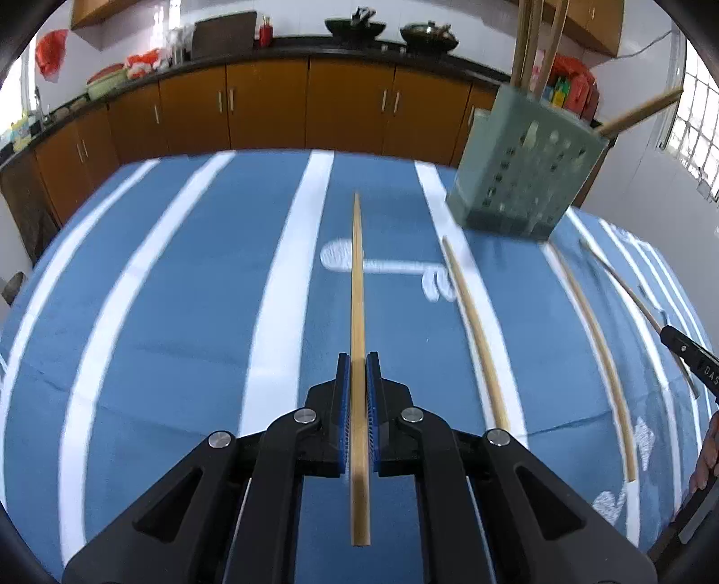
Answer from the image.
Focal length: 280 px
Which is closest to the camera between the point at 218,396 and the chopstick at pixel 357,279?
The point at 218,396

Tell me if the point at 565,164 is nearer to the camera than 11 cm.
No

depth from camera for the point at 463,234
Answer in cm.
24.4 cm

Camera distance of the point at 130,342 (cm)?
13.2 cm

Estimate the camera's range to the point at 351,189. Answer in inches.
10.5 in

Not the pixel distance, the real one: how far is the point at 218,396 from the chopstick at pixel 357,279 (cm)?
10.3 cm

